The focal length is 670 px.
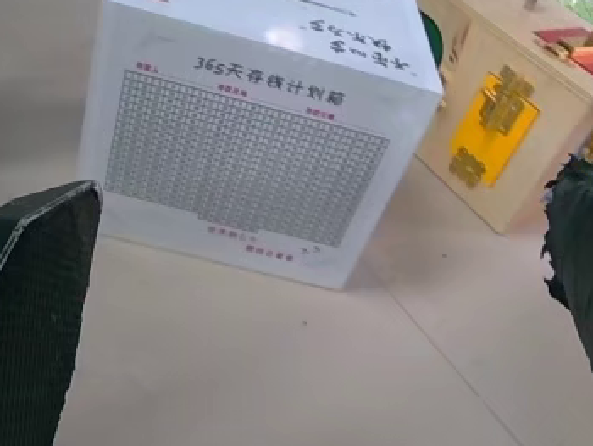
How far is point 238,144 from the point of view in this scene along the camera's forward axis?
0.327m

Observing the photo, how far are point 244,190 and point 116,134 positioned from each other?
0.071 metres

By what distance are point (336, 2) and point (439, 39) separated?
0.498 ft

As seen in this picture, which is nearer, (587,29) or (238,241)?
(238,241)

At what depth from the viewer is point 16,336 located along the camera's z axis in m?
0.072

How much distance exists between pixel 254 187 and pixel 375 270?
0.363 ft

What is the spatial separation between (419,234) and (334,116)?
0.546 ft

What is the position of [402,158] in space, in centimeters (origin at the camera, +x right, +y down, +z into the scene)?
(5.1, -3.2, 32.7)

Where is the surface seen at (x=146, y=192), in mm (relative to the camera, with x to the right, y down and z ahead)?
(-79, -16, 349)

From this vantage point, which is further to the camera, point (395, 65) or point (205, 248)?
point (205, 248)

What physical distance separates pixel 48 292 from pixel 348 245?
0.290m

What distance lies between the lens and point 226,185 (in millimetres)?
344

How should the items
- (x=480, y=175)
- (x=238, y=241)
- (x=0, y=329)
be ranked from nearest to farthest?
(x=0, y=329) → (x=238, y=241) → (x=480, y=175)

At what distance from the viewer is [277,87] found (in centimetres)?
30.6

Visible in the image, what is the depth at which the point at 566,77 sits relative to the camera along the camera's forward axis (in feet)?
1.360

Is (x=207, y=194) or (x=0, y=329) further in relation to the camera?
(x=207, y=194)

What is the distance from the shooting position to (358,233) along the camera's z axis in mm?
359

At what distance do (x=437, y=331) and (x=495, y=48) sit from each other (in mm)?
189

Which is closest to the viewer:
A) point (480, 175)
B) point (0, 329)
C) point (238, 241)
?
point (0, 329)

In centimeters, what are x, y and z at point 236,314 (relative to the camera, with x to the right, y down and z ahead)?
(-3.2, 4.8, 36.2)

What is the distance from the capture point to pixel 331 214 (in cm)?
35.2

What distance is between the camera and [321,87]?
30.5 centimetres

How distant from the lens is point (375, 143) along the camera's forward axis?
1.059 feet
